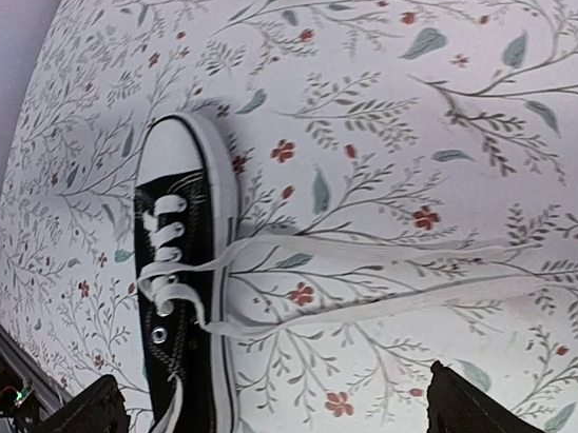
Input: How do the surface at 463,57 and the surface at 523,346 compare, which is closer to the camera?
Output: the surface at 523,346
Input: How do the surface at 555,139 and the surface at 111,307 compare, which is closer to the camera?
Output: the surface at 555,139
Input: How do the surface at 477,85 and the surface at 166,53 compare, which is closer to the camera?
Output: the surface at 477,85
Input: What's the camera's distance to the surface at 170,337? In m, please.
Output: around 0.195 m
